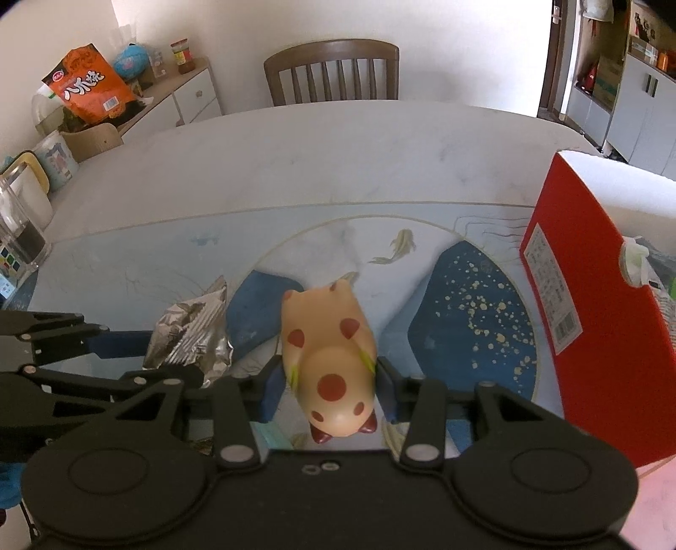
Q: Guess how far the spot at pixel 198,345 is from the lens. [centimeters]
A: 17.7 centimeters
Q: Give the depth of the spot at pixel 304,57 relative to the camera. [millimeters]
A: 832 millimeters
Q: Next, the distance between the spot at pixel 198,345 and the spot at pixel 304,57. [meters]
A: 1.034 meters
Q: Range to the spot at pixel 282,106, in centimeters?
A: 50.1 centimeters
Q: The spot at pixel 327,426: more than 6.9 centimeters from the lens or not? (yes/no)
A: yes
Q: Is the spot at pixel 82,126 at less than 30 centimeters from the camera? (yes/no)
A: no
